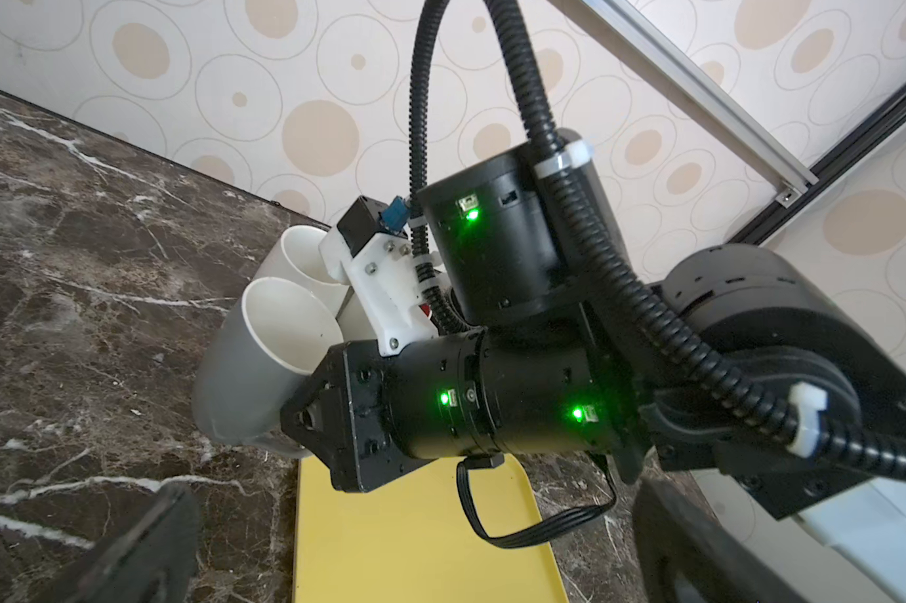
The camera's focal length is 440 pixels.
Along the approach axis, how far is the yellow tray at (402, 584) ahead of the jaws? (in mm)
144
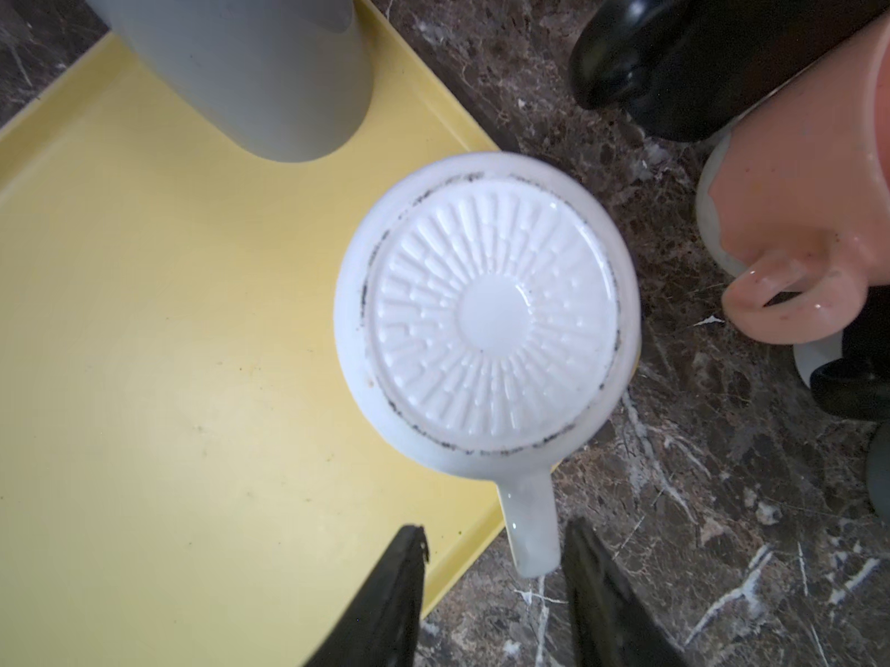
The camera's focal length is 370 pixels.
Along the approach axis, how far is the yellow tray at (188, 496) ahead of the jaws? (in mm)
64
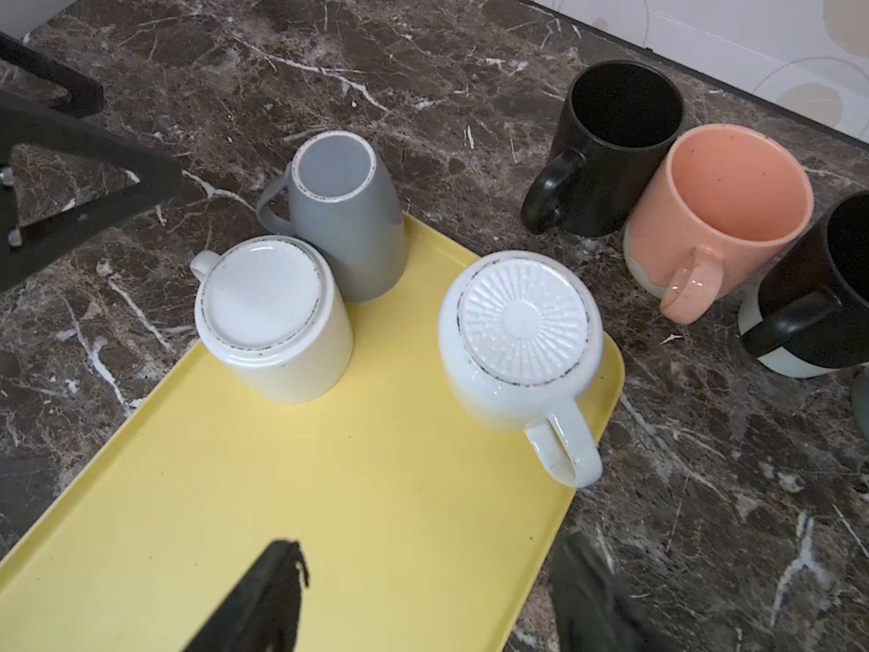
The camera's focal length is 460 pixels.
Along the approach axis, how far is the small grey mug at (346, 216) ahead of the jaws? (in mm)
211
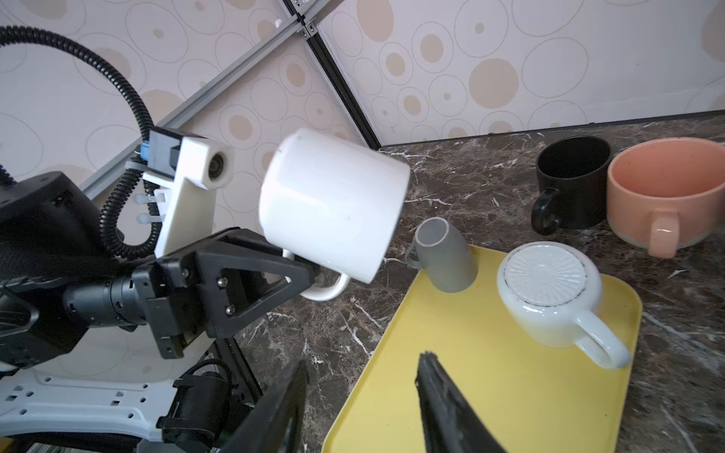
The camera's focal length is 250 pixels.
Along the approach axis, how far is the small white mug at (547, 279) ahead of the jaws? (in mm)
150
